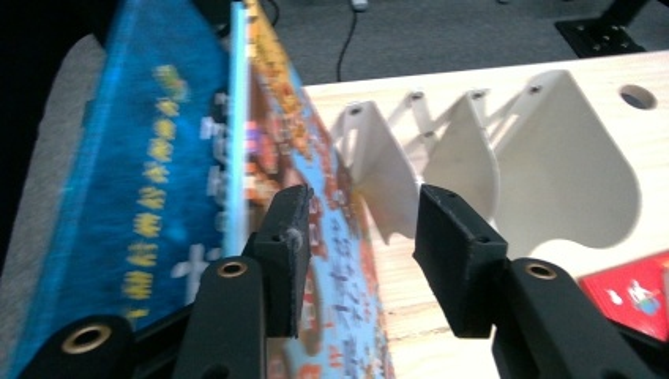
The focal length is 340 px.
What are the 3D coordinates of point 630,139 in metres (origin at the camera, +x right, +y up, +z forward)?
(0.394, 0.067, 0.453)

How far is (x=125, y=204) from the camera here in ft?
0.334

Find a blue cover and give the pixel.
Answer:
(133, 196)

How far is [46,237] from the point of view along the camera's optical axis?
1018 millimetres

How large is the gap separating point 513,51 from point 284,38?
3.484 ft

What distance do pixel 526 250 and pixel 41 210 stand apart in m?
1.318

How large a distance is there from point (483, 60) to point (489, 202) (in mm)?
1535

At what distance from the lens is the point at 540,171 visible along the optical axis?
0.307m

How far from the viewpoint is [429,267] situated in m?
0.094

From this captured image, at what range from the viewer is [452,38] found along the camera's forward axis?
1609 millimetres

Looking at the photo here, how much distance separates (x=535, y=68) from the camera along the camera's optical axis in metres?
0.511

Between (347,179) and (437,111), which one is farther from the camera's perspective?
(437,111)

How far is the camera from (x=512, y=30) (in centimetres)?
164.8

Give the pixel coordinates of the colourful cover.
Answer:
(284, 135)

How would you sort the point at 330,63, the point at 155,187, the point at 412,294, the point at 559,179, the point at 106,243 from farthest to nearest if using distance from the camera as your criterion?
the point at 330,63 → the point at 412,294 → the point at 559,179 → the point at 155,187 → the point at 106,243

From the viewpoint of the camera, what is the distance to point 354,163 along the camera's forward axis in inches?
12.67

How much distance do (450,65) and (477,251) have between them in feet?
5.357

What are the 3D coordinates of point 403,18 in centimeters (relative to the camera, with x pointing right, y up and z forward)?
(33.5, 83.9, 166.7)

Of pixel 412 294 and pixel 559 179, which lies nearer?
pixel 559 179
